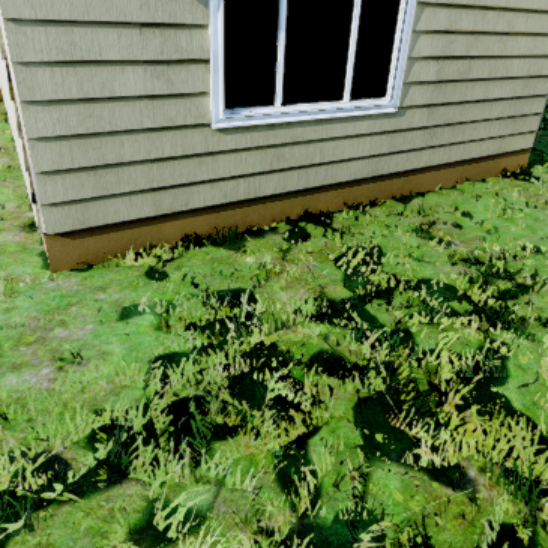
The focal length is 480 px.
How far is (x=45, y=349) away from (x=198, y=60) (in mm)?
2256

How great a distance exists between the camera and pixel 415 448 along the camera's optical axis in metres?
2.76

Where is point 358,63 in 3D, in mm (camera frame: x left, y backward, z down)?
(-792, -4241, -1981)

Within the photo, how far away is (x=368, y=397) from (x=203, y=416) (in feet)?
3.27

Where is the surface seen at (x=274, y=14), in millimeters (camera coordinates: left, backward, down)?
(-3, -3652, -2089)

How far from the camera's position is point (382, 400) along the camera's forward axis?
3.03 metres

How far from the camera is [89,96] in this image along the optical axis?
3.37m

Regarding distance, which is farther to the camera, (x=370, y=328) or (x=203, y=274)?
(x=203, y=274)

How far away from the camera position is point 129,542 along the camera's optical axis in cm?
237

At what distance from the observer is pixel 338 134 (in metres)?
4.51

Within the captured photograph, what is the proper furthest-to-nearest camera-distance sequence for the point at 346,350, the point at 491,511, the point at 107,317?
1. the point at 107,317
2. the point at 346,350
3. the point at 491,511

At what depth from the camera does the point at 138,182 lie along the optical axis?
3.88m

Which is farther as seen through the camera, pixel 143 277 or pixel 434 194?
pixel 434 194

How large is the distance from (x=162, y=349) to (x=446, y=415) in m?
1.86

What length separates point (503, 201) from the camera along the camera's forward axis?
5468mm

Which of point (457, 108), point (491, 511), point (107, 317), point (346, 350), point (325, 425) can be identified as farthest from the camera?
point (457, 108)

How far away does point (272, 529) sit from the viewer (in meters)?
2.43

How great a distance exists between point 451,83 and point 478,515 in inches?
164

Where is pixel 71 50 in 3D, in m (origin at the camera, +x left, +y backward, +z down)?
(1.31, -3.17, -1.48)

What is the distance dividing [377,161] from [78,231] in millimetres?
2929

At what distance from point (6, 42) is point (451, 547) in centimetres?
373

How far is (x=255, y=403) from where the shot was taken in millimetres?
3014

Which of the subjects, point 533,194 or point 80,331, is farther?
point 533,194
